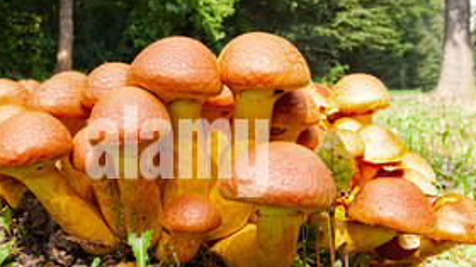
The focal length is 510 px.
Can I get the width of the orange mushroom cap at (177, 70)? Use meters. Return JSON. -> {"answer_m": 0.06}
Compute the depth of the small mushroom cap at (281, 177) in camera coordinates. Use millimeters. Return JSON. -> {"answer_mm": 308}
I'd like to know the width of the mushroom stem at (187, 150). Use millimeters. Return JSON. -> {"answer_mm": 25}
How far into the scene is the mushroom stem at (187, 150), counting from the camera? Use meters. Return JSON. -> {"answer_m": 0.39}
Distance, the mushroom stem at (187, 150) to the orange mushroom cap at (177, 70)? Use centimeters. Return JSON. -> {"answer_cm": 7}
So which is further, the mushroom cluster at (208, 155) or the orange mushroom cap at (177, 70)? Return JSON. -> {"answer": "mushroom cluster"}
